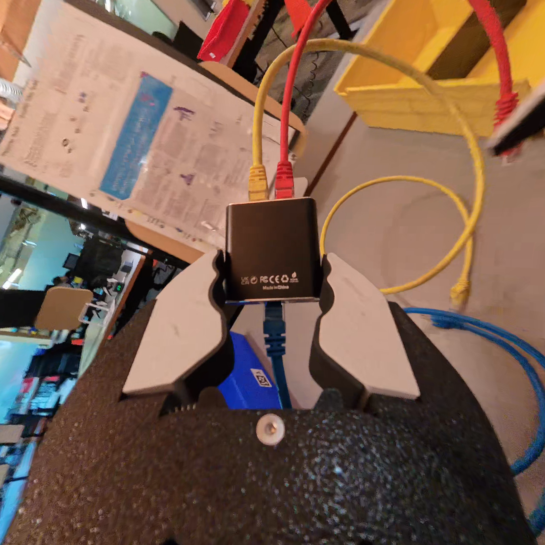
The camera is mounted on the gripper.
### Quick one: depth of the paper sheet near (132, 132), in centimeters? A rough figure will do.
40 centimeters.

### Estimate the real-world distance between the yellow bin near (397, 107) and the paper sheet near (132, 132). Use centimeters. A rough figure will do.
roughly 43 centimeters

### Work out how far the yellow bin near (397, 107) is from the camera's viewpoint. Use centimeters. A rough figure will do.
35 centimeters or so.

### Depth estimate for point (488, 156), please. Use centimeters. A rough figure will do.
About 29 centimeters.

### Depth comparison between point (506, 56) and point (462, 352): which is farther?
Point (462, 352), I'd say.

### How far off is point (283, 150) from whoever took this picture, in centimeters? A rough figure will do.
Roughly 14 centimeters from the viewpoint.

### I want to know how far point (55, 252) is from the small black switch near (272, 247). Use centimeters. A rough figure will do.
About 559 centimeters.

